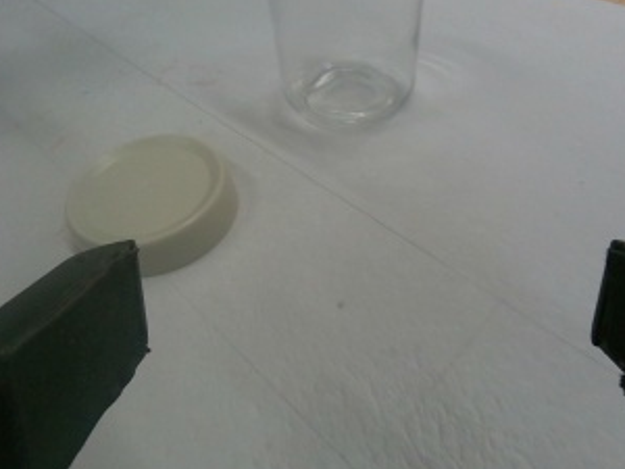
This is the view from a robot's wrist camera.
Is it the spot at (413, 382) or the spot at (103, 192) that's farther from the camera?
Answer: The spot at (103, 192).
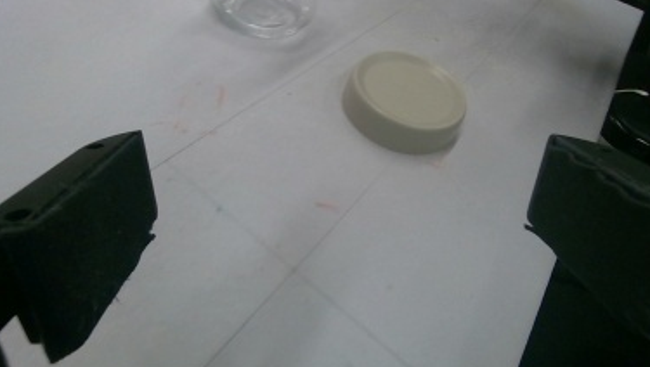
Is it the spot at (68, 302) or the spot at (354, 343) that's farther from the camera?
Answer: The spot at (354, 343).
